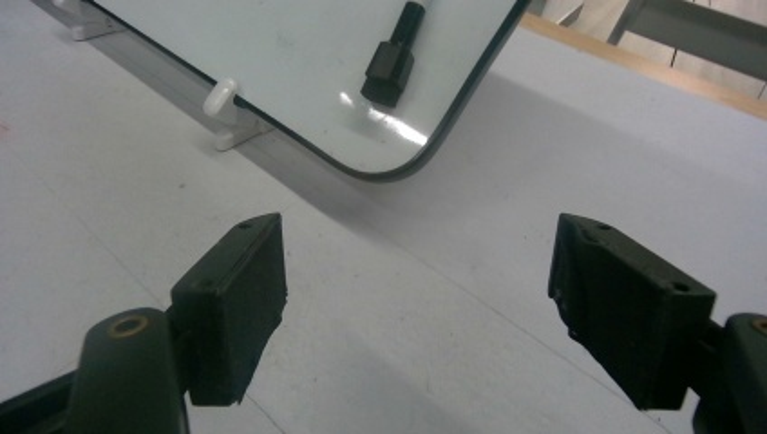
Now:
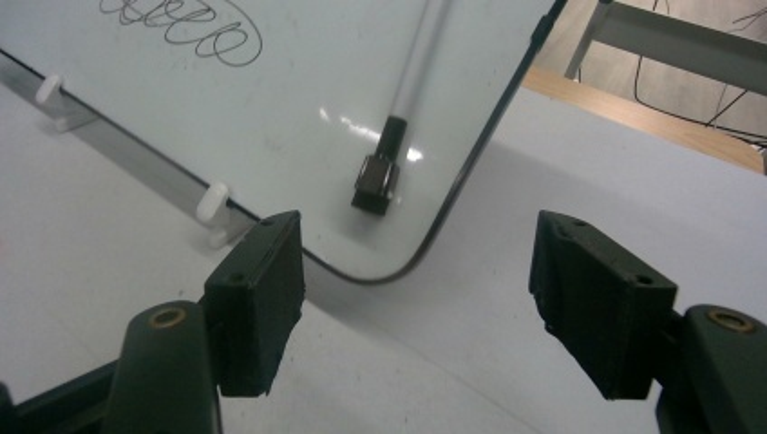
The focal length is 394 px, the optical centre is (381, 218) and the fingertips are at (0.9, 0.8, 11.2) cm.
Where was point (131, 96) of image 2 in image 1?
out of view
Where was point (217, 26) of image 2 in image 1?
out of view
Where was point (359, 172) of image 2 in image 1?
[371, 60]
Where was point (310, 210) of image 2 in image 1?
[318, 105]
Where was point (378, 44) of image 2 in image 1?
out of view
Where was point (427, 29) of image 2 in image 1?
out of view
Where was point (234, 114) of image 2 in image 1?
[247, 13]
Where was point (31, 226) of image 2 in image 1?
[40, 117]
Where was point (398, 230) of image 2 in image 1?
[408, 123]
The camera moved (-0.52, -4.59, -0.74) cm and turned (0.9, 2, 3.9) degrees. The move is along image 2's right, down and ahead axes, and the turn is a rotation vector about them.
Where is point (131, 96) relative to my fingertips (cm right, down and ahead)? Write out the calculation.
Match in image 1: out of view, so can't triangulate
Estimated depth ≈ 24.8 cm
Right of the camera ≈ -16.0 cm
Down from the camera ≈ -7.7 cm
Offset = (right, down, depth) - fingertips = (-16.0, -7.7, 24.8) - (0.9, 0.8, 11.2) = (-16.9, -8.5, 13.6) cm
Would closing now pinch that exact spot? no
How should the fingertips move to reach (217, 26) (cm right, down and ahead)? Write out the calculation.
Match in image 1: out of view, so can't triangulate
Estimated depth ≈ 23.4 cm
Right of the camera = (x - centre x) * depth / focal length = (217 - 381) * 23.4 / 394 = -9.7 cm
Down from the camera = (y - centre y) * depth / focal length = (26 - 218) * 23.4 / 394 = -11.4 cm
Offset = (right, down, depth) - fingertips = (-9.7, -11.4, 23.4) - (0.9, 0.8, 11.2) = (-10.6, -12.2, 12.2) cm
Would closing now pinch that exact spot? no
